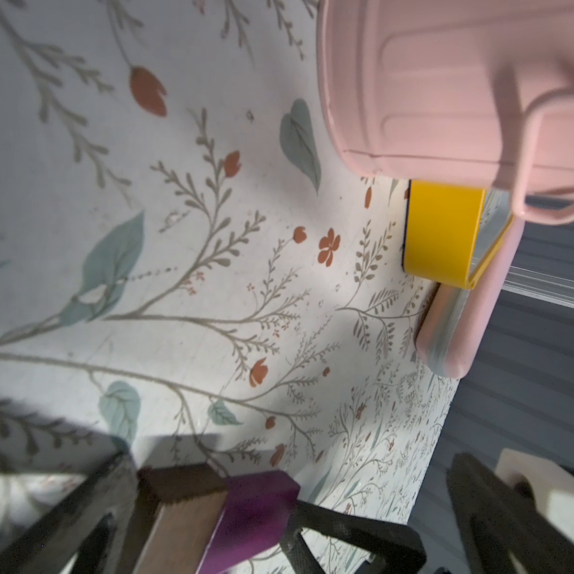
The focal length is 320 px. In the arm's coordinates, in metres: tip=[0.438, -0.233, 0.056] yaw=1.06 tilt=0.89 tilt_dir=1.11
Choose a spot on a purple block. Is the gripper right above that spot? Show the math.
Purple block: at (262, 495)
Where the gripper would land: (211, 407)
Error right in the image: about 0.011 m
Error up in the image: about -0.046 m
Image right, in the arm's axes = (cos(yaw), sin(yaw)) = (cos(1.06), sin(1.06)) = (0.489, 0.872)
Image up, in the arm's axes = (-sin(yaw), cos(yaw)) = (-0.872, 0.489)
Move = error right * image right + error up * image up = 0.011 * (0.489, 0.872) + (-0.046) * (-0.872, 0.489) = (0.045, -0.013) m
Goal = tip + move = (0.438, -0.233) + (0.045, -0.013) = (0.483, -0.246) m
Distance to move = sqrt(0.045^2 + (-0.013)^2) = 0.047 m
Lined up (within 0.02 m)? 0.047 >= 0.02, so no
